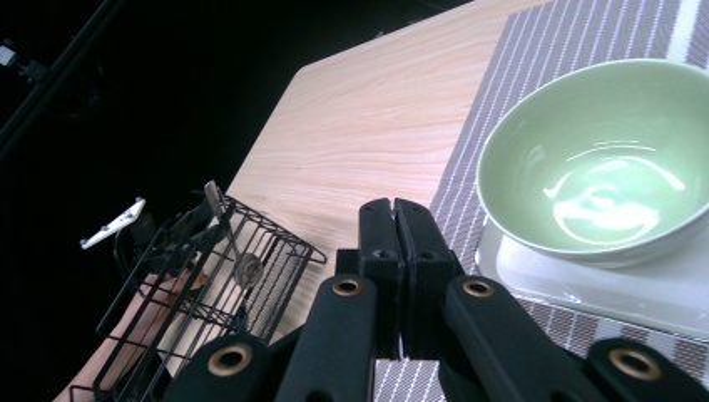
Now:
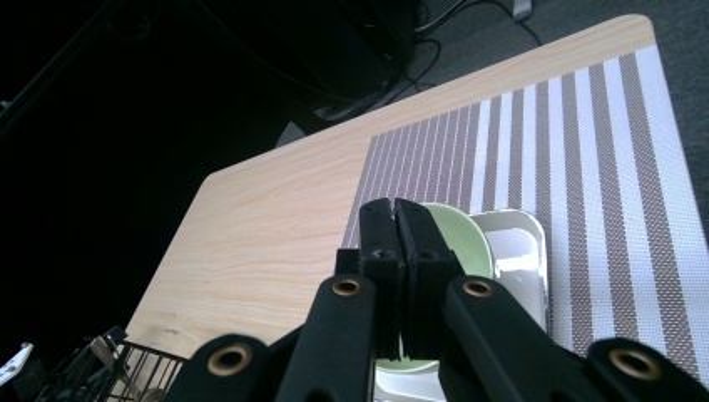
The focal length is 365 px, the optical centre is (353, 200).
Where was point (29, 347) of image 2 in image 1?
[142, 201]
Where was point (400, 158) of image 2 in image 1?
[550, 36]
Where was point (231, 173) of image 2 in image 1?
[327, 64]
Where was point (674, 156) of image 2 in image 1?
out of view
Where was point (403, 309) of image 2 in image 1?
on the gripper
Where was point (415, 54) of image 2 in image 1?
out of view
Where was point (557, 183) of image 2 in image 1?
out of view
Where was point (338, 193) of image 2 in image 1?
[459, 79]
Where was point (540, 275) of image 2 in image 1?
out of view
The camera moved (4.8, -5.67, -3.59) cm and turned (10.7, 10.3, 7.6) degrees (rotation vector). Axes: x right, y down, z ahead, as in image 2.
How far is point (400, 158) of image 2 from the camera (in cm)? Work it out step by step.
Match in image 1: (550, 36)
Lens distortion: small
Corrected for the turn = (550, 36) rotated by (-10.7, -10.3, -7.6) degrees = (447, 103)
Disparity in y = 103 − 158 = -55 px
Pixels from centre = 103 − 200 = -97 px
Depth = (focal length × move down − pixels from centre × move ahead) ÷ disparity = (365 × (-5.67) − (-97) × (-3.59)) ÷ (-55) = (-2069.55 − 348.23) ÷ (-55) = -2417.78 ÷ (-55) = 44.0 cm
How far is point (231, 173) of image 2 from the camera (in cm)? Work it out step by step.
Match in image 1: (327, 64)
Lens distortion: small
Corrected for the turn = (327, 64) rotated by (-10.7, -10.3, -7.6) degrees = (249, 143)
Disparity in y = 143 − 173 = -30 px
Pixels from centre = 143 − 200 = -57 px
Depth = (focal length × move down − pixels from centre × move ahead) ÷ disparity = (365 × (-5.67) − (-57) × (-3.59)) ÷ (-30) = (-2069.55 − 204.63) ÷ (-30) = -2274.18 ÷ (-30) = 75.8 cm
